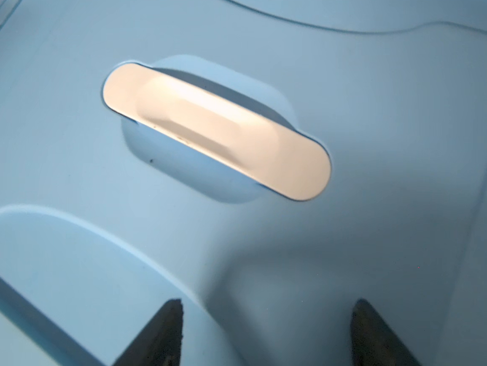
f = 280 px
**In the end effector's frame, what displacement reaches the blue lid at column 480, row 72?**
To get to the blue lid at column 480, row 72: 85 millimeters to the right, 64 millimeters up and 49 millimeters forward.

**What is the remaining forward travel for the fingers to reach the white handle at column 235, row 135?**
Approx. 47 millimeters.

**Is the gripper pointing at the white handle at column 235, row 135 tightly enough, meaning within 21 millimeters? Answer yes or no.**
No.

